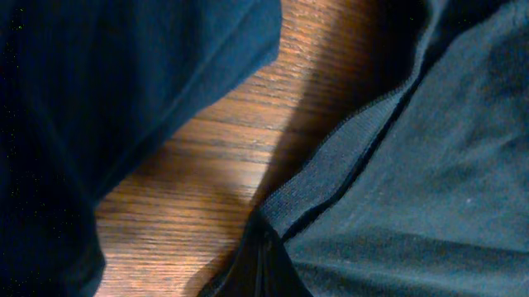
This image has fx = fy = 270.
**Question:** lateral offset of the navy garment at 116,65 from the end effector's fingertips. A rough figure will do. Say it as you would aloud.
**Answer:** three centimetres to the left

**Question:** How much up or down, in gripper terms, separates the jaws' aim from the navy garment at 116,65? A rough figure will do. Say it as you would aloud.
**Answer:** six centimetres up

